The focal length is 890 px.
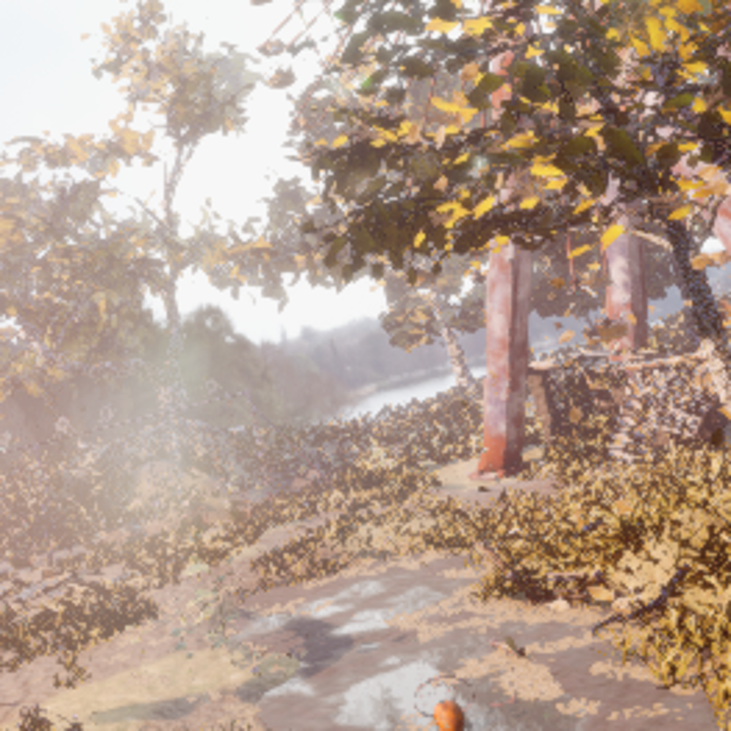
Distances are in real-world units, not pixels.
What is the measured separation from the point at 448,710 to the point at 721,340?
10.0m

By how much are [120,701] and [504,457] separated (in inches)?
908

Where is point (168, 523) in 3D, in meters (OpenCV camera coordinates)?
(-11.34, 8.72, 49.51)

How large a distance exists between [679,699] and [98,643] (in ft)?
49.4

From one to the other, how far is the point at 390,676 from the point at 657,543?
633cm

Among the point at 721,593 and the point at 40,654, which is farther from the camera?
the point at 40,654

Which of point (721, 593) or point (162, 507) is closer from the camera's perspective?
point (721, 593)

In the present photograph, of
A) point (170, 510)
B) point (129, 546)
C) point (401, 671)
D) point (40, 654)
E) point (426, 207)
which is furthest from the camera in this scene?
point (170, 510)

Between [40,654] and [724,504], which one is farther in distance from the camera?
[40,654]

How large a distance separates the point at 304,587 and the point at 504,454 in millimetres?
13507

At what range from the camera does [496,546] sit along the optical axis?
27.3m

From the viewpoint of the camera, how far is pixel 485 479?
129 ft

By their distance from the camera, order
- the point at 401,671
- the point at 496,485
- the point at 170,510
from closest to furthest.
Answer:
the point at 401,671 → the point at 496,485 → the point at 170,510

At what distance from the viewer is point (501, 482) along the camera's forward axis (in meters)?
38.1

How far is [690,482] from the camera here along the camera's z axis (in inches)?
1048

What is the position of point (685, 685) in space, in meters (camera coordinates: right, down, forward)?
(4.77, 4.91, 15.78)

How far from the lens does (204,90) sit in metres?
61.2

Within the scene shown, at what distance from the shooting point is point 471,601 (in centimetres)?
2314

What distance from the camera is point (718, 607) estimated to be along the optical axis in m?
18.9

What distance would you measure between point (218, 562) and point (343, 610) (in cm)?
828

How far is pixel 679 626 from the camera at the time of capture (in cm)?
1749

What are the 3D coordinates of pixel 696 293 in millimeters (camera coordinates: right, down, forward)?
(6794, -1683, 20689)

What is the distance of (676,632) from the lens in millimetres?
17073
